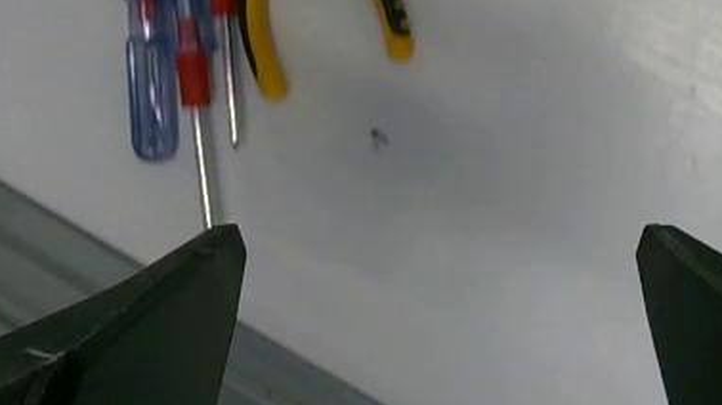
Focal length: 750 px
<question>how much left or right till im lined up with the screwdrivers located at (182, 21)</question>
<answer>11.6 centimetres to the left.</answer>
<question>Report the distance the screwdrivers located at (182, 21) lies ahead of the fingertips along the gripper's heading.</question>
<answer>Something like 17.8 centimetres.</answer>
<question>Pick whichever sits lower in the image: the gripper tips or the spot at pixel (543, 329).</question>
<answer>In the image, the spot at pixel (543, 329) appears lower than the gripper tips.</answer>
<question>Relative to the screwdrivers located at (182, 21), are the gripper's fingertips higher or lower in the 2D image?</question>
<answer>The gripper's fingertips are lower in the 2D image.</answer>
